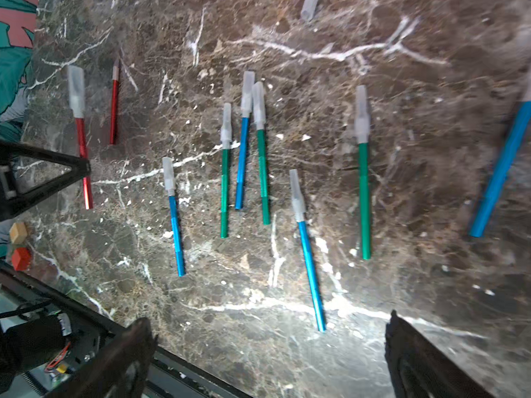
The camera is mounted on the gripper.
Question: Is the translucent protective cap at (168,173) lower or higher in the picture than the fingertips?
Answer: Higher.

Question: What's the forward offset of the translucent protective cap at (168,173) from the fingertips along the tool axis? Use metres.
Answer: 0.223 m.

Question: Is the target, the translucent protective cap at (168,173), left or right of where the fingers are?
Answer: Left.

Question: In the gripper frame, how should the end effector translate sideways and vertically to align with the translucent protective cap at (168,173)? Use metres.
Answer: 0.130 m to the left, then 0.027 m down.

